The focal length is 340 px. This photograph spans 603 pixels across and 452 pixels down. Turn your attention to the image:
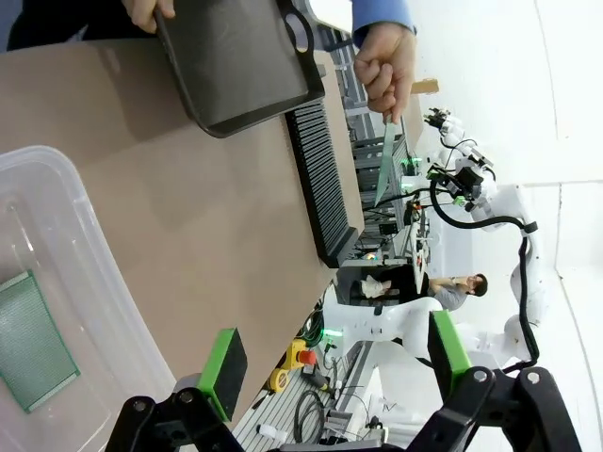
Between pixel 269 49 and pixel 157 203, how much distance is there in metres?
0.328

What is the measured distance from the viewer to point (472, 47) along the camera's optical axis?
3.233 meters

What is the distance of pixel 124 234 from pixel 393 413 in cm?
143.5

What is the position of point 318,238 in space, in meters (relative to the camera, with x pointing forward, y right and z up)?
(0.804, 0.040, -0.018)

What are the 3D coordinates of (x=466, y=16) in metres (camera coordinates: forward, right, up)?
(3.084, 1.914, 2.489)

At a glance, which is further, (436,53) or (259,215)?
(436,53)

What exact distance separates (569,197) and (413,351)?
13.464ft

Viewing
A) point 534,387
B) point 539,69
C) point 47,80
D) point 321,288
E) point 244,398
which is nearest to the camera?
point 534,387

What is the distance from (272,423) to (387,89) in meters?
0.861

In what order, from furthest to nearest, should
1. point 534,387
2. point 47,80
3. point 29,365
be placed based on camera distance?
point 47,80 → point 29,365 → point 534,387

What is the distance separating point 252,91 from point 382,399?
4.663 feet

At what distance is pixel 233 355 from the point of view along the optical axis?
126 mm

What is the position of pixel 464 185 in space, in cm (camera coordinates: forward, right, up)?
(80.6, 41.9, 11.6)

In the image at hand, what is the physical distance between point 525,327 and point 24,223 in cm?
104.5

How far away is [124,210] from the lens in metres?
0.359

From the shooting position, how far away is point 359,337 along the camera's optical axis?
1046mm

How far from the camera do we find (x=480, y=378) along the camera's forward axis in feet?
0.298

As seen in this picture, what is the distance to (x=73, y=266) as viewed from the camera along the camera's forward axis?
10.03 inches

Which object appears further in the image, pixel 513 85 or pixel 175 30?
pixel 513 85

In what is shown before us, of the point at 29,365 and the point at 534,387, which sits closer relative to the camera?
the point at 534,387

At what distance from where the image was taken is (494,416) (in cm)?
8.8

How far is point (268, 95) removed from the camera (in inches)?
20.57

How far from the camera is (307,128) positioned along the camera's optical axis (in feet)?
2.484
